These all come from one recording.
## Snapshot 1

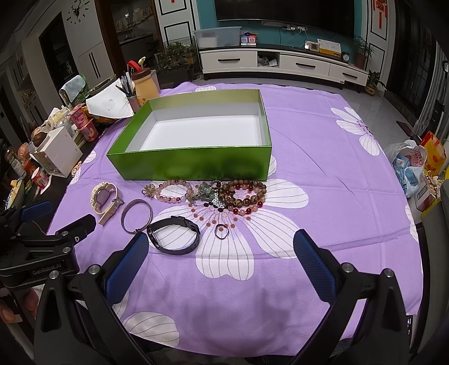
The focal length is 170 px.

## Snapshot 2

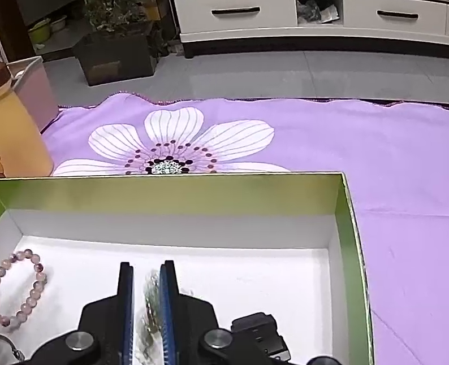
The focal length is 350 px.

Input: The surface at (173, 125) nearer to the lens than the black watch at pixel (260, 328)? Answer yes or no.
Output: No.
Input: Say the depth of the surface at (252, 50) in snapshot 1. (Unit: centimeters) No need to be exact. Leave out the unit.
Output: 137
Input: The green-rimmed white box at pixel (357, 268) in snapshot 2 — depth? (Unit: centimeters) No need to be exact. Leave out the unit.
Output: 16
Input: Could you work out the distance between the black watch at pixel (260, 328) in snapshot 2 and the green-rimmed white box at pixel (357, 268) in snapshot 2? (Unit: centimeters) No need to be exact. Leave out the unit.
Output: 6
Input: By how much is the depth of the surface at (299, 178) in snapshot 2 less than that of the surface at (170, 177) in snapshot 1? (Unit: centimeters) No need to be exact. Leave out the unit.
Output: 8
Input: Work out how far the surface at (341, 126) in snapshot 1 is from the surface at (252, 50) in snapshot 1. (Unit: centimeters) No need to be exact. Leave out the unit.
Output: 158
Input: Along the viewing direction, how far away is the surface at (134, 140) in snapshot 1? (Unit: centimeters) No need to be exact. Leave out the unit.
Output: 34
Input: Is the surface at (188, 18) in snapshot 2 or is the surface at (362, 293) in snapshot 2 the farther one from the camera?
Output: surface at (188, 18) in snapshot 2
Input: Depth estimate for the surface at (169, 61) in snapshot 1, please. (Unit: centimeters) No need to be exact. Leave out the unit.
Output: 158
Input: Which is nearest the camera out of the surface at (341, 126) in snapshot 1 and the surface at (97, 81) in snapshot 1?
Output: surface at (341, 126) in snapshot 1
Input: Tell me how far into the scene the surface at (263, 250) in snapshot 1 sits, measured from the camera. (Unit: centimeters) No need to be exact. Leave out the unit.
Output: 21
